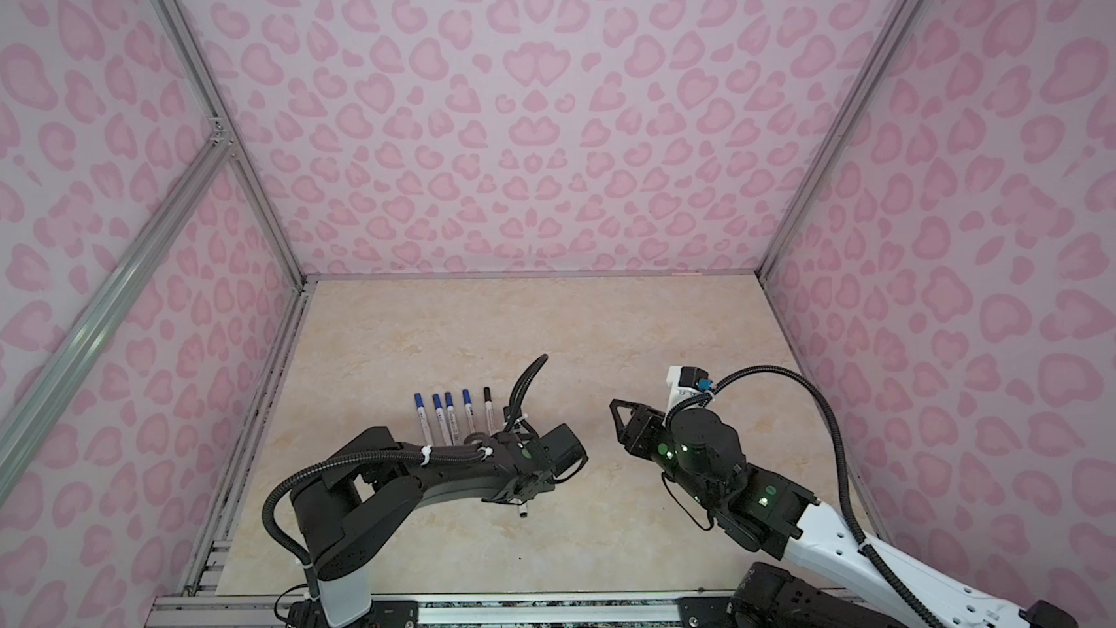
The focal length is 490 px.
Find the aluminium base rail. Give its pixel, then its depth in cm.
(556, 623), 76.3 cm
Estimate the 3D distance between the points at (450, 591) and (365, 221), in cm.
79.2
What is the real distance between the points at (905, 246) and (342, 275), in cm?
118.9
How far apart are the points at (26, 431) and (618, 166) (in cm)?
102.1
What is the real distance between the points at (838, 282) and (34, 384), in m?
1.324
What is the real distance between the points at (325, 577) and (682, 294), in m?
1.001
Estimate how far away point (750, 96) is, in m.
0.931
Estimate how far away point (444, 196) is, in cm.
109.5
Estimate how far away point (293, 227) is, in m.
1.151
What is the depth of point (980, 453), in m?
0.722
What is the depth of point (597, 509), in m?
0.869
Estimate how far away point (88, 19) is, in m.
0.668
